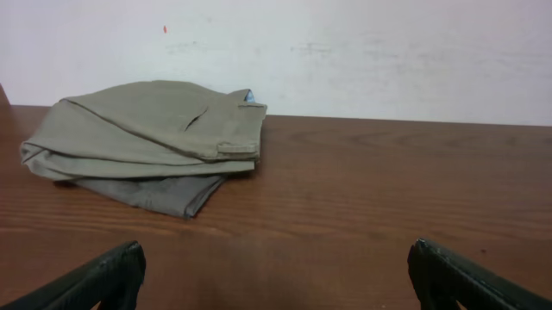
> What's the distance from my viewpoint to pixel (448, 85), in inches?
Roughly 23.2 inches from the viewpoint.
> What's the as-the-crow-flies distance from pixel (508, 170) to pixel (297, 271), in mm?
About 431 millimetres, straight-line.
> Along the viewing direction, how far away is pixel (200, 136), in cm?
That's 37.2 centimetres.
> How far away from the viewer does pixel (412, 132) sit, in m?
0.582 metres from the camera.
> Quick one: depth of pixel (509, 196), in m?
Around 0.410 metres.
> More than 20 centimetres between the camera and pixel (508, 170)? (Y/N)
Y.
